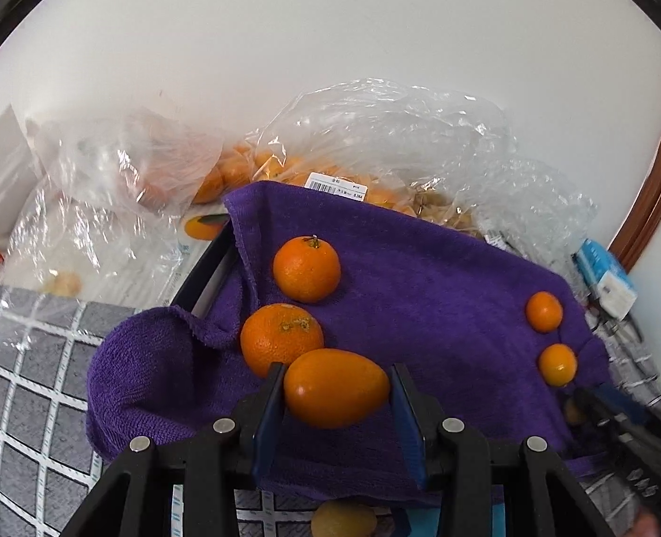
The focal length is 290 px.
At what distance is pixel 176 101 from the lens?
0.29 m

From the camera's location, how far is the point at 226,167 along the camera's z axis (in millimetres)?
270

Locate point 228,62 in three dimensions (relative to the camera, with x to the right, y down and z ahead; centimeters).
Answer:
(-12.2, -25.0, 26.7)

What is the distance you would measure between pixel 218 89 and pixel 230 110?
0.03 m

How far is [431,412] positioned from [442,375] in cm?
9.2

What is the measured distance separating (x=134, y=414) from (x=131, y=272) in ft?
0.37

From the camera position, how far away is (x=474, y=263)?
0.24 meters

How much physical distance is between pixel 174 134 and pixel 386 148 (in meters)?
0.22

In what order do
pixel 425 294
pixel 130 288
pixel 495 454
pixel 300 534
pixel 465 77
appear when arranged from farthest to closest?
pixel 465 77, pixel 425 294, pixel 130 288, pixel 300 534, pixel 495 454

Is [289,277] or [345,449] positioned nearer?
[345,449]

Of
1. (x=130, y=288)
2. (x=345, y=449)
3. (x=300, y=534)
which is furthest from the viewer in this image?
(x=130, y=288)

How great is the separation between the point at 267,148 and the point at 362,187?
0.10 meters

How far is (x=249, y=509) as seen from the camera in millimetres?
89

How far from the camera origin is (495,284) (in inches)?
9.63

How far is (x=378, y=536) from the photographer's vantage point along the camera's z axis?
88 millimetres

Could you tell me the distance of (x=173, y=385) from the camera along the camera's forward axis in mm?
102

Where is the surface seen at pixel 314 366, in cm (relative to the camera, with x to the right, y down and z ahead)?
(-0.6, 3.5, 10.1)

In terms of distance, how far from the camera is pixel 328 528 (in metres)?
0.08

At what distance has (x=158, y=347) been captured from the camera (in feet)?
0.34

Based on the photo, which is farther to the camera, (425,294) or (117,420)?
(425,294)

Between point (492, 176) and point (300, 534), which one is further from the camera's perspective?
point (492, 176)

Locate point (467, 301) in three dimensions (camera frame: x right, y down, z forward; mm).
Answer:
(114, 25, 222)

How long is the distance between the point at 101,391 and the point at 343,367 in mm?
99
